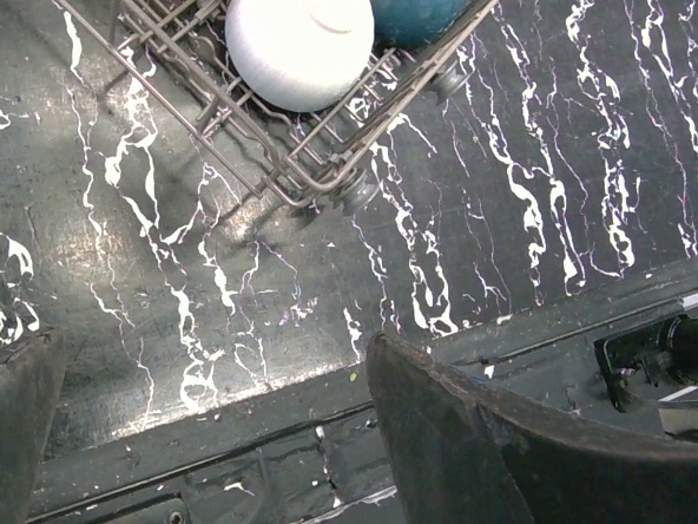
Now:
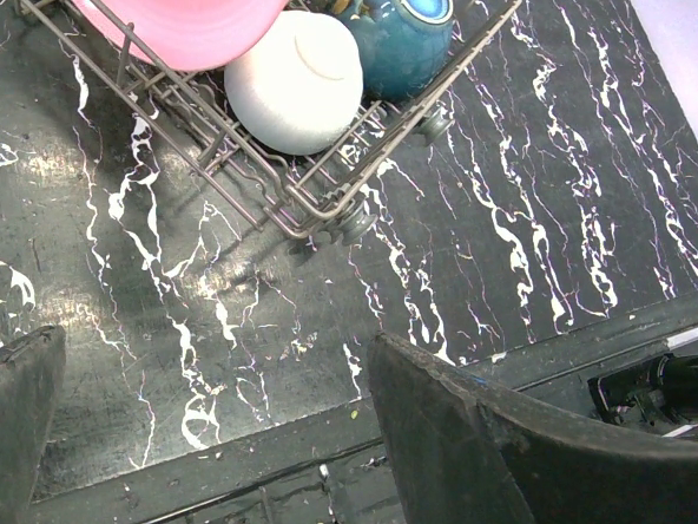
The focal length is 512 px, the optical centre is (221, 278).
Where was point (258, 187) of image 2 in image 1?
[260, 147]
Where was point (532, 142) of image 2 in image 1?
[558, 89]
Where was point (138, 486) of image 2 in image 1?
[139, 447]
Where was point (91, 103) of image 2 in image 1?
[84, 60]
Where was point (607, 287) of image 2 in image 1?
[625, 246]
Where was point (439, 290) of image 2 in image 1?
[445, 252]
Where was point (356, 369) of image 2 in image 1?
[356, 334]
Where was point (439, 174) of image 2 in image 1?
[453, 127]
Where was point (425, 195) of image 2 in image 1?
[437, 151]
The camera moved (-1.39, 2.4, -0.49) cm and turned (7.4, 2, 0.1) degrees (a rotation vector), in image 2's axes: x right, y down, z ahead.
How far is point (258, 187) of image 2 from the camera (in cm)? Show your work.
Same point in image 1: (260, 147)
Lens distortion: small
Without the rotation = (260, 147) rotated by (-7.4, -2, -0.1) degrees = (241, 216)
Shift in y = 216 − 187 = 29 px
Pixels from centre = 216 − 278 = -62 px
Depth = (focal length × move down − pixels from centre × move ahead) / shift = (512 × 2.4 − (-62) × (-0.49)) / 29 = (1228.8 − 30.38) / 29 = 1198.42 / 29 = 41.3 cm
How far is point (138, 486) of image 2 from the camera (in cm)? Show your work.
Same point in image 1: (139, 447)
Lens distortion: small
Without the rotation = (139, 447) rotated by (-7.4, -2, -0.1) degrees = (116, 526)
Shift in y = 526 − 486 = 40 px
Pixels from centre = 526 − 278 = 248 px
Depth = (focal length × move down − pixels from centre × move ahead) / shift = (512 × 2.4 − 248 × (-0.49)) / 40 = (1228.8 − (-121.52)) / 40 = 1350.32 / 40 = 33.8 cm
